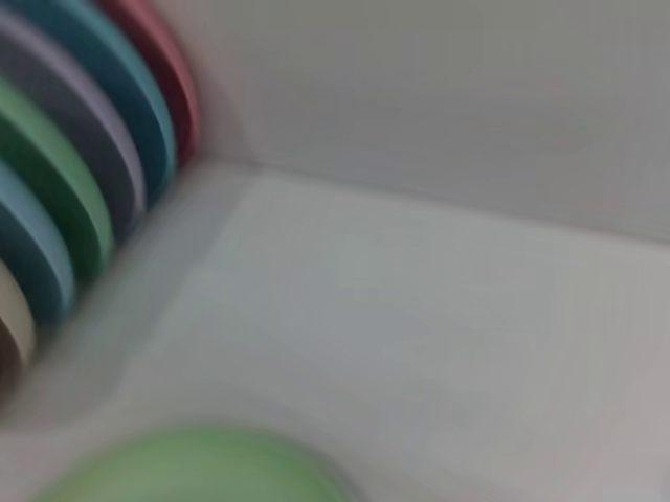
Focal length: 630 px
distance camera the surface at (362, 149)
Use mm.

428 mm.

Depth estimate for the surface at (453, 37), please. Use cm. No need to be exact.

34 cm.

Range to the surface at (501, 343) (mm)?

371 mm.

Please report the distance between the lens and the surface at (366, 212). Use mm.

458 mm.

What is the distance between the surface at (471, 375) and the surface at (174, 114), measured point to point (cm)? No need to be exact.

25 cm.

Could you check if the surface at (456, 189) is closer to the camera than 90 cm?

Yes.

